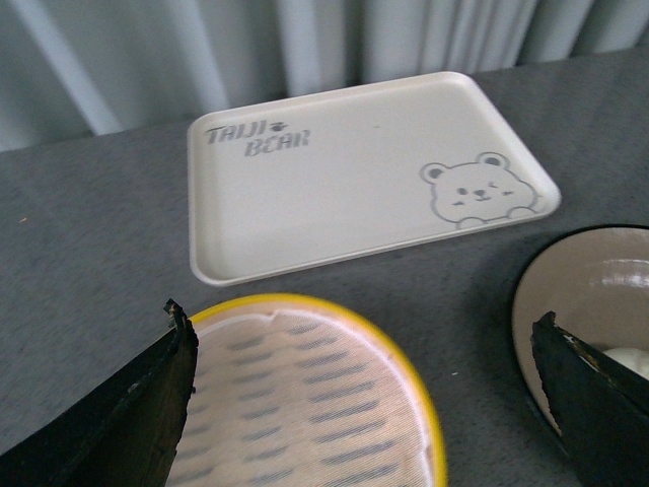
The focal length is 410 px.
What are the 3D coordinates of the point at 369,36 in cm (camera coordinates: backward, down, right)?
(-54.5, -29.0, 6.2)

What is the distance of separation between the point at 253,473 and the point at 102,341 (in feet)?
0.642

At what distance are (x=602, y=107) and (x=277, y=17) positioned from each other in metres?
0.430

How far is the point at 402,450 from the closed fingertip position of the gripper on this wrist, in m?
0.206

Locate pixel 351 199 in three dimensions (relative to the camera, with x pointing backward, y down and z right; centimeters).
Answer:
(-44.8, -5.6, 3.0)

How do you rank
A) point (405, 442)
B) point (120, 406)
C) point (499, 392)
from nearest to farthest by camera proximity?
point (120, 406)
point (405, 442)
point (499, 392)

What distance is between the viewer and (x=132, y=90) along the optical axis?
0.527 metres

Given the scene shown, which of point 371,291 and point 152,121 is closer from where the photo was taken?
point 371,291

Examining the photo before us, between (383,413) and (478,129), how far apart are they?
389 millimetres

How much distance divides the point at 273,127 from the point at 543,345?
0.510 m

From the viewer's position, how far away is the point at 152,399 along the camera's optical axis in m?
0.077

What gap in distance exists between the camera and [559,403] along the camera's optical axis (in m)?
0.088

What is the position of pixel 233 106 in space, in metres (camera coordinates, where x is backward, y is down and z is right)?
(-0.564, -0.201, -0.127)

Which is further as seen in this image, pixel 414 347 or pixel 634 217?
pixel 634 217

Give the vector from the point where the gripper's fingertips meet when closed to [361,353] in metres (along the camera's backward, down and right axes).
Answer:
(-0.201, 0.056, 0.019)

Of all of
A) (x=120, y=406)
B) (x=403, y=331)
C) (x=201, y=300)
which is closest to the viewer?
(x=120, y=406)

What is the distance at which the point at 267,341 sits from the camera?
0.320 meters

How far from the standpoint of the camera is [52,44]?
1.485ft

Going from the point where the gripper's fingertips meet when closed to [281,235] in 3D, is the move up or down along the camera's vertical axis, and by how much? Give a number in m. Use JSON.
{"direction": "up", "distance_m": 0.036}

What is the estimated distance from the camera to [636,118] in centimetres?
49.5

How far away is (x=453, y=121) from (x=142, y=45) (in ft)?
1.332

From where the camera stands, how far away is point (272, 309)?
313mm

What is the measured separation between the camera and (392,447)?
271mm

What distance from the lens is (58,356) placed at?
0.360 metres

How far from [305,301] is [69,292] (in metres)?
0.262

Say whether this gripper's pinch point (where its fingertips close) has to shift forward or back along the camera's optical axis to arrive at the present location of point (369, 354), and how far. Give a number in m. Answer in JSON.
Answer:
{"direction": "forward", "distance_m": 0.196}

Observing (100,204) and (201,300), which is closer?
(201,300)
